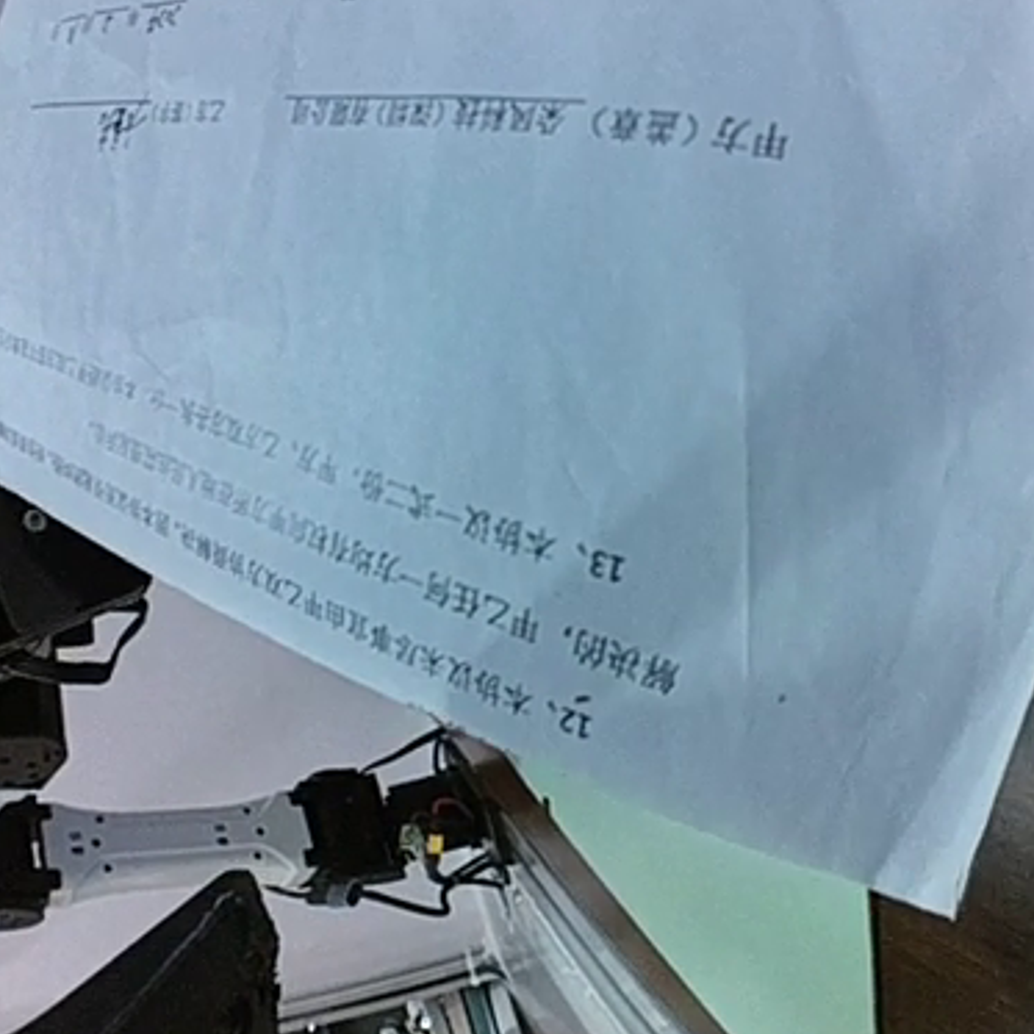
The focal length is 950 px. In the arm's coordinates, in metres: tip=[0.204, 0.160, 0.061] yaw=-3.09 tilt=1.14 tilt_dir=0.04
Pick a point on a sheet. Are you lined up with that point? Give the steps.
Sheet: at (547, 239)
Spot straight below the gripper: (968, 798)
Offset right in the picture ≈ -0.029 m
Offset up in the picture ≈ 0.068 m
Picture right, in the arm's axes = (cos(yaw), sin(yaw)) = (cos(-3.09), sin(-3.09)) = (-0.999, -0.052)
Picture up, in the arm's axes = (-sin(yaw), cos(yaw)) = (0.052, -0.999)
Move = offset right × picture right + offset up × picture up = -0.029 × (-0.999, -0.052) + 0.068 × (0.052, -0.999) = (0.033, -0.066) m
Target = tip + move = (0.204, 0.160) + (0.033, -0.066) = (0.237, 0.094) m
Length of the move = √(0.033² + (-0.066)²) = 0.074 m
Lined up (within 0.02 m)? 0.074 ≥ 0.02, so no
